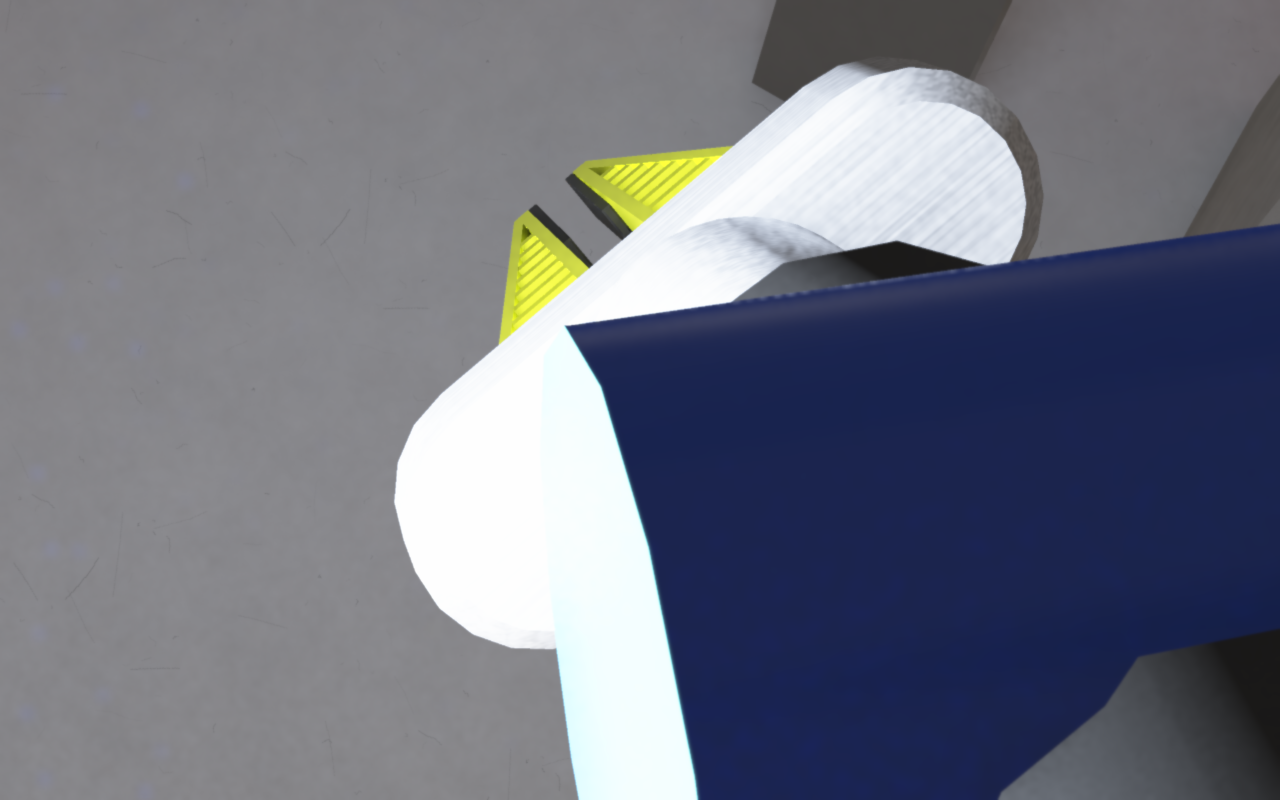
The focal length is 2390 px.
Q1. In this picture, how far from the camera is point 3,518?
A1. 179.8cm

Q2. Camera distance of point 783,92?
A2. 197.4cm

Q3. hey which is further back, point 994,531 or point 907,135
A3. Point 907,135

Q4. Tell me the distance between the camera and point 1206,728.
A4. 19.3cm

Q5. Give me the range from the camera to point 598,671.
A5. 24.3cm

Q6. At what distance from the camera does point 1113,385 appear?
A6. 21.3cm

Q7. need distance point 1206,728 to point 1113,385
A7. 3.4cm

